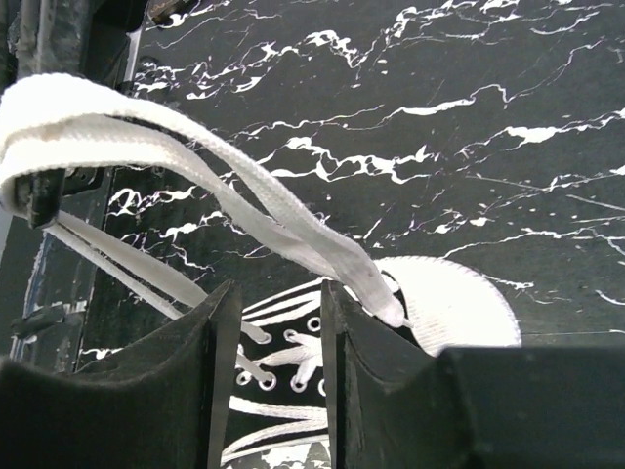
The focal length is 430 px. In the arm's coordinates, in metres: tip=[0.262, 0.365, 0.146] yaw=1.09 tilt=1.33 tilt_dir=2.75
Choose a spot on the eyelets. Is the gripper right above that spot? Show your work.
Eyelets: pixel (290, 335)
Where the gripper would land: (278, 289)
Offset right in the picture ≈ -0.024 m (measured in the arm's xy plane; from this camera angle, the point appears right of the landing spot)
Offset up in the picture ≈ 0.000 m
Picture right, in the arm's axes = (cos(yaw), sin(yaw)) = (cos(1.09), sin(1.09)) = (0.462, 0.887)
Picture up, in the arm's axes = (-sin(yaw), cos(yaw)) = (-0.887, 0.462)
Move = offset right × picture right + offset up × picture up = -0.024 × (0.462, 0.887) + 0.000 × (-0.887, 0.462) = (-0.011, -0.021) m
Goal = tip + move = (0.262, 0.365) + (-0.011, -0.021) = (0.251, 0.344) m
Length of the move = √((-0.011)² + (-0.021)²) = 0.024 m
Lined up (within 0.02 m)? 0.024 ≥ 0.02, so no
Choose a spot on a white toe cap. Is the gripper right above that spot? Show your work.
White toe cap: pixel (461, 303)
Where the gripper would land: (278, 289)
Offset right in the picture ≈ 0.062 m
Offset up in the picture ≈ 0.012 m (measured in the arm's xy plane; from this camera angle, the point appears below the landing spot)
Picture right, in the arm's axes = (cos(yaw), sin(yaw)) = (cos(1.09), sin(1.09)) = (0.462, 0.887)
Picture up, in the arm's axes = (-sin(yaw), cos(yaw)) = (-0.887, 0.462)
Move = offset right × picture right + offset up × picture up = 0.062 × (0.462, 0.887) + 0.012 × (-0.887, 0.462) = (0.018, 0.061) m
Goal = tip + move = (0.262, 0.365) + (0.018, 0.061) = (0.280, 0.426) m
Length of the move = √(0.018² + 0.061²) = 0.064 m
Lined up (within 0.02 m)? 0.064 ≥ 0.02, so no
